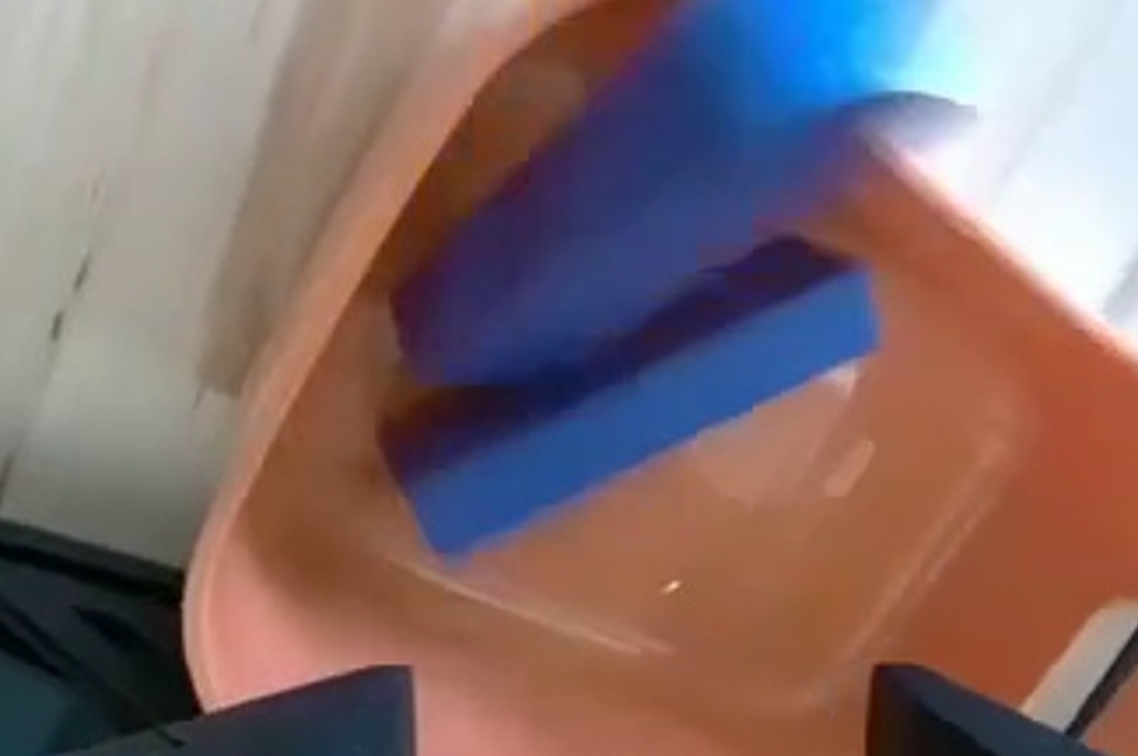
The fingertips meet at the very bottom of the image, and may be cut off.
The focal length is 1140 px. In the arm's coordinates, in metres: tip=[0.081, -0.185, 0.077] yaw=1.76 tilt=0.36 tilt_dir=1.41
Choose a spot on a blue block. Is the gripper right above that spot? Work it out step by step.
Blue block: at (533, 442)
Spot straight below the gripper: (462, 464)
Offset right in the image ≈ 0.011 m
Offset up in the image ≈ 0.002 m
Image right, in the arm's axes = (cos(yaw), sin(yaw)) = (cos(1.76), sin(1.76)) = (-0.188, 0.982)
Image up, in the arm's axes = (-sin(yaw), cos(yaw)) = (-0.982, -0.188)
Move = offset right · image right + offset up · image up = 0.011 · (-0.188, 0.982) + 0.002 · (-0.982, -0.188) = (-0.004, 0.010) m
Target = tip + move = (0.081, -0.185) + (-0.004, 0.010) = (0.077, -0.175) m
Distance to move = √((-0.004)² + 0.010²) = 0.011 m
Lined up (within 0.02 m)? 0.011 < 0.02, so yes
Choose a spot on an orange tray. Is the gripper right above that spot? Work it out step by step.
Orange tray: at (999, 481)
Spot straight below the gripper: (462, 464)
Offset right in the image ≈ 0.102 m
Offset up in the image ≈ -0.021 m
Image right, in the arm's axes = (cos(yaw), sin(yaw)) = (cos(1.76), sin(1.76)) = (-0.188, 0.982)
Image up, in the arm's axes = (-sin(yaw), cos(yaw)) = (-0.982, -0.188)
Move = offset right · image right + offset up · image up = 0.102 · (-0.188, 0.982) + (-0.021) · (-0.982, -0.188) = (0.001, 0.104) m
Target = tip + move = (0.081, -0.185) + (0.001, 0.104) = (0.082, -0.081) m
Distance to move = √(0.001² + 0.104²) = 0.104 m
Lined up (within 0.02 m)? 0.104 ≥ 0.02, so no
